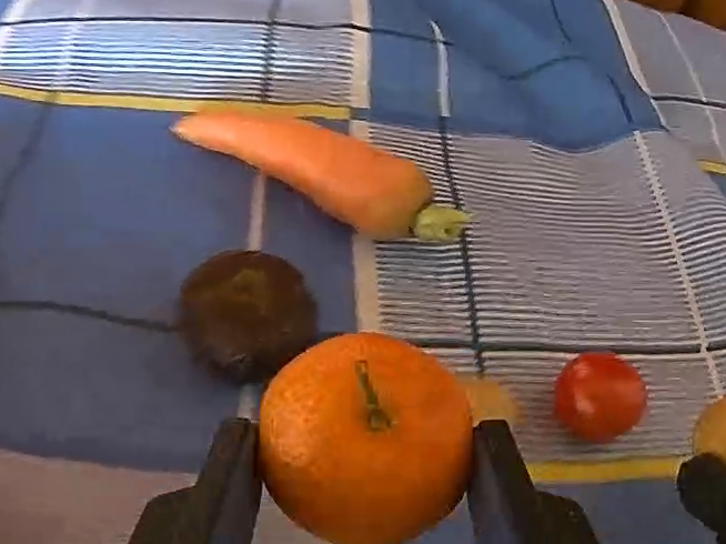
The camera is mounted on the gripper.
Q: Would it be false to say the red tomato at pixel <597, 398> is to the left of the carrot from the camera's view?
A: Yes.
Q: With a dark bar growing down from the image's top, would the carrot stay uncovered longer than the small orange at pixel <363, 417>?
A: No.
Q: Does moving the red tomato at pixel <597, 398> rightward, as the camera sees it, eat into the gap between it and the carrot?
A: No.
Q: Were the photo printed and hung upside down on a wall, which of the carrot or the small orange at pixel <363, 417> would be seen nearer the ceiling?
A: The small orange.
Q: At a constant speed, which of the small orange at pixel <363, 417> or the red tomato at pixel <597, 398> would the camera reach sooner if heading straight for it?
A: The small orange.
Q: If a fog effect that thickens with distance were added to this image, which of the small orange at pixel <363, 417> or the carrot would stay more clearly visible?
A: The small orange.
